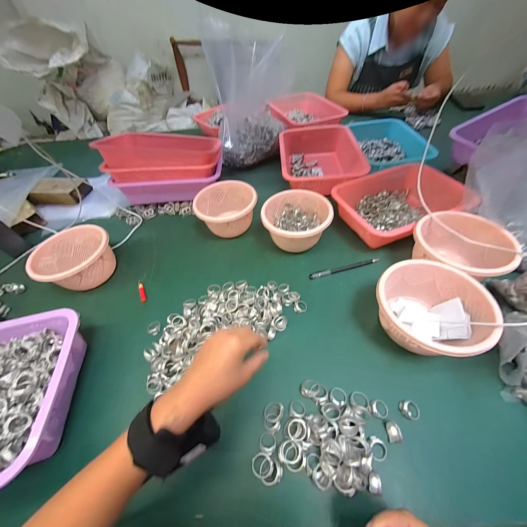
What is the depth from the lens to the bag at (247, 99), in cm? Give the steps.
Opposite edges: (218, 19), (244, 167)
Actual span parallel to the image plane: about 46.0 cm
Span in the image = sqrt((244 - 218)^2 + (167 - 19)^2) = 150 px
Focal length: about 220 px
Depth = focal length * actual span / span in the image = 220 * 46.0 / 150 = 67.5 cm
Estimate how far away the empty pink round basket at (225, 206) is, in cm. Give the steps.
Opposite edges: (192, 202), (257, 202)
Actual span parallel to the image plane: about 16.0 cm
Span in the image = 257 - 192 = 65 px
Depth = focal length * actual span / span in the image = 220 * 16.0 / 65 = 54.2 cm
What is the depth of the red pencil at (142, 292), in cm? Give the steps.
Opposite edges: (140, 282), (144, 302)
Actual span parallel to the image plane: about 4.4 cm
Span in the image = sqrt((144 - 140)^2 + (302 - 282)^2) = 20 px
Depth = focal length * actual span / span in the image = 220 * 4.4 / 20 = 48.4 cm
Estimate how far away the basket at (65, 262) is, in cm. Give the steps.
Opposite edges: (26, 260), (116, 259)
Actual span parallel to the image plane: about 19.9 cm
Span in the image = sqrt((116 - 26)^2 + (260 - 259)^2) = 90 px
Depth = focal length * actual span / span in the image = 220 * 19.9 / 90 = 48.6 cm
